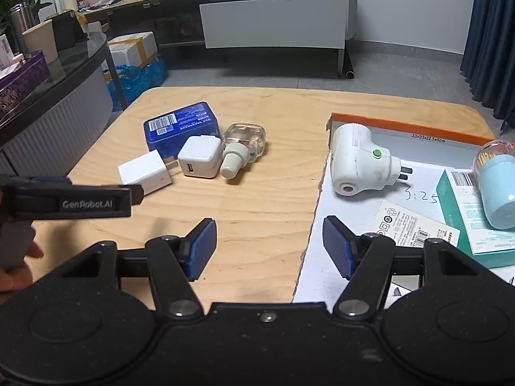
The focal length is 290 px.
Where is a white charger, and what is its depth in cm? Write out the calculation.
Position in the image: (200, 157)
Edges: (178, 155), (222, 157)
Size in the image = sqrt((222 - 178)**2 + (157 - 155)**2) = 44 px
Real size ~ 4.7 cm
Distance from the camera = focal length * real size / size in the image = 290 * 4.7 / 44 = 31.0 cm
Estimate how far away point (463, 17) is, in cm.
125.9
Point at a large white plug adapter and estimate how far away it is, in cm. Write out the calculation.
Position in the image: (361, 166)
Edges: (361, 124), (374, 189)
Size in the image = sqrt((374 - 361)**2 + (189 - 124)**2) = 66 px
Real size ~ 6.2 cm
Distance from the camera = focal length * real size / size in the image = 290 * 6.2 / 66 = 27.2 cm
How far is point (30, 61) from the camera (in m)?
0.400
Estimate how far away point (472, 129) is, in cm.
35.1
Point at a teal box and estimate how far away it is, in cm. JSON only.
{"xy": [491, 247], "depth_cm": 17.8}
